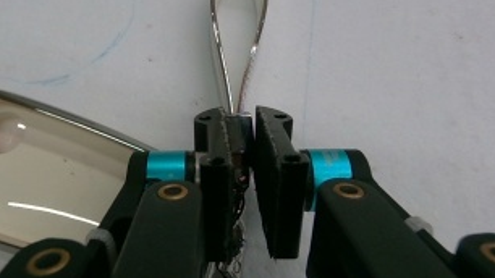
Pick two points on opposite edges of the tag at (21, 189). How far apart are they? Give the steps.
Physical size ~ 4.4 cm
Edge pixels: (1, 242), (53, 109)
Apparent size = sqrt((53 - 1)**2 + (242 - 109)**2) = 143 px
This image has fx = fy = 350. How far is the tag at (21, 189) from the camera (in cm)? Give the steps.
Depth = focal length * physical size / apparent size = 350 * 4.4 / 143 = 10.8 cm
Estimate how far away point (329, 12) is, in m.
0.14
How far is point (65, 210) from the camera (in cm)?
10.4
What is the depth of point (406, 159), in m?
0.12
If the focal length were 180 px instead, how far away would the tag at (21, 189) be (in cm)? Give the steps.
Depth = focal length * physical size / apparent size = 180 * 4.4 / 143 = 5.5 cm
